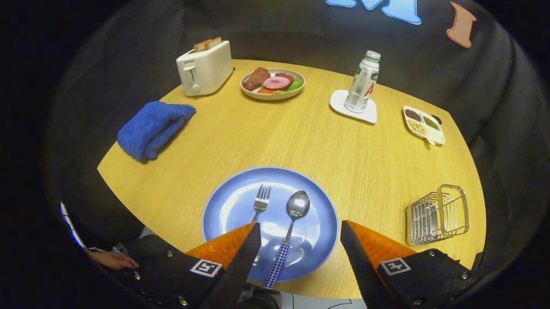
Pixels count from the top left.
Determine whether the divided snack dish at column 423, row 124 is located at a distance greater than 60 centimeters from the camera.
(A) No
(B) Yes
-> (A)
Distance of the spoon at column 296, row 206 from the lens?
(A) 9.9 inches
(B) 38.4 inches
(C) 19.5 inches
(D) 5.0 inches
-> (A)
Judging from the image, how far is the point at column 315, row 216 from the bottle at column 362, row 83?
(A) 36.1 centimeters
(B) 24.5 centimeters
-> (A)
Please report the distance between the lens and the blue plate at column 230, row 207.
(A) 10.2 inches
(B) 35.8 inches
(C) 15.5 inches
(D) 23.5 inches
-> (A)
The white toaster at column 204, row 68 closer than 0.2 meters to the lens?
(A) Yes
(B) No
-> (B)
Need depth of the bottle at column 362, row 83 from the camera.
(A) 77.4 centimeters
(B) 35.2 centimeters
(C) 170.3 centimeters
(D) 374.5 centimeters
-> (B)
